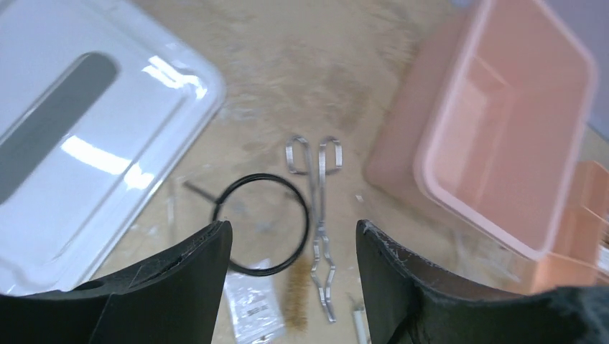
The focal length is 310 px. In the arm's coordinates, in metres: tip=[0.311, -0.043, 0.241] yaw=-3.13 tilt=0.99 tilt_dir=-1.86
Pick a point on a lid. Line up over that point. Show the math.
Lid: pixel (113, 92)
Spot straight below the gripper: (221, 213)
Error right in the picture ≈ -0.111 m
Error up in the picture ≈ 0.120 m
Picture right, in the arm's axes = (cos(yaw), sin(yaw)) = (cos(-3.13), sin(-3.13)) = (-1.000, -0.012)
Picture up, in the arm's axes = (-sin(yaw), cos(yaw)) = (0.012, -1.000)
Move = error right × picture right + error up × picture up = -0.111 × (-1.000, -0.012) + 0.120 × (0.012, -1.000) = (0.112, -0.119) m
Goal = tip + move = (0.311, -0.043) + (0.112, -0.119) = (0.423, -0.162) m
Length of the move = √(0.112² + (-0.119)²) = 0.163 m
Lined up to begin with (within 0.02 m)? 0.163 ≥ 0.02, so no
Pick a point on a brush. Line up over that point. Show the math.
Brush: pixel (299, 276)
Spot straight below the gripper: (221, 213)
Error right in the picture ≈ 0.096 m
Error up in the picture ≈ -0.078 m
Picture right, in the arm's axes = (cos(yaw), sin(yaw)) = (cos(-3.13), sin(-3.13)) = (-1.000, -0.012)
Picture up, in the arm's axes = (-sin(yaw), cos(yaw)) = (0.012, -1.000)
Move = error right × picture right + error up × picture up = 0.096 × (-1.000, -0.012) + (-0.078) × (0.012, -1.000) = (-0.097, 0.077) m
Goal = tip + move = (0.311, -0.043) + (-0.097, 0.077) = (0.214, 0.034) m
Length of the move = √((-0.097)² + 0.077²) = 0.124 m
Lined up to begin with (within 0.02 m)? 0.124 ≥ 0.02, so no
